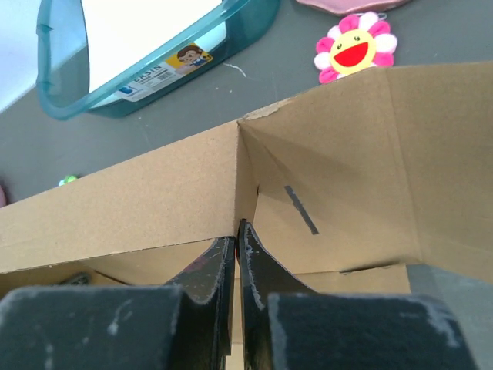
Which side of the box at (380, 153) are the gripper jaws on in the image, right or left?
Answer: left
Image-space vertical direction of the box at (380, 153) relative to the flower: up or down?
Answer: down
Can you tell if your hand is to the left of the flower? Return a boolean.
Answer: true
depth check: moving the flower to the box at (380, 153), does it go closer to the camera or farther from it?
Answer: closer
